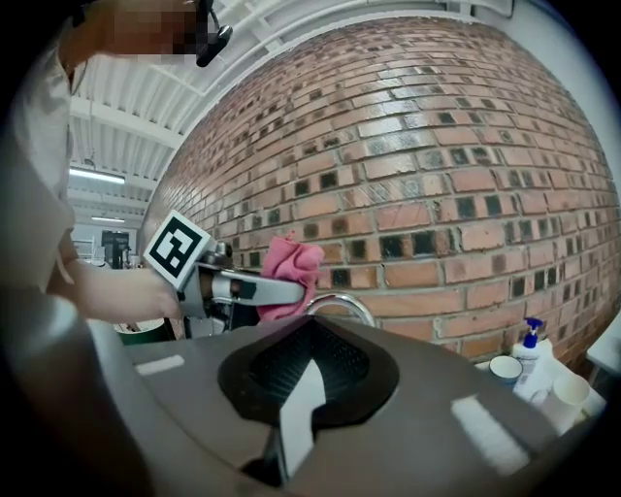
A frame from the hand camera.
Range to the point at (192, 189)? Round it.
Close to 76 cm.
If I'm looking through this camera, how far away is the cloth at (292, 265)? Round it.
Around 18 cm.
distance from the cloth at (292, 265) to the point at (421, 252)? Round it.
Roughly 26 cm in a straight line.
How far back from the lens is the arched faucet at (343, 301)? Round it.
About 24 cm from the camera.
